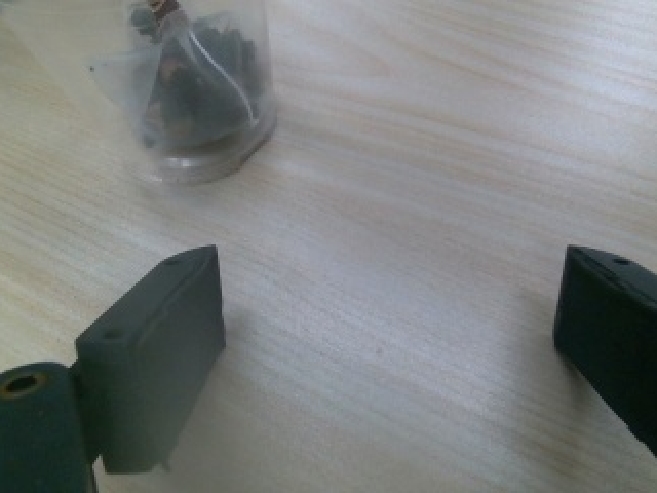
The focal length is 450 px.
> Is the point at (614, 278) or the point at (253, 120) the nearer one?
The point at (614, 278)
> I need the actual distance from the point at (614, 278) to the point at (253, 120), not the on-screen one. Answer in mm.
96 mm
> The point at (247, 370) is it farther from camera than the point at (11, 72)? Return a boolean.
False
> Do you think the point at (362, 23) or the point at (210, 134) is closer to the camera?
The point at (210, 134)
